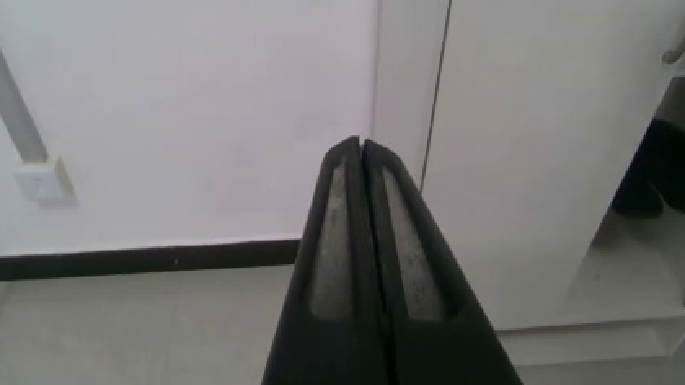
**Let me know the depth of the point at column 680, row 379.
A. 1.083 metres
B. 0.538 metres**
A

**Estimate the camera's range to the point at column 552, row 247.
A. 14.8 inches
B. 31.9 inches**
B

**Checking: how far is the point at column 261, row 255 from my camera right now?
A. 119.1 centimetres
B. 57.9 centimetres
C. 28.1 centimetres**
A

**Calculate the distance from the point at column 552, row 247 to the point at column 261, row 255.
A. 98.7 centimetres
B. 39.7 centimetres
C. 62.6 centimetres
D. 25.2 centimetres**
C

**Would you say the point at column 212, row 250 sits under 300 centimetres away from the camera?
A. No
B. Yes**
B

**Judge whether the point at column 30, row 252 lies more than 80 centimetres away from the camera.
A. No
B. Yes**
B

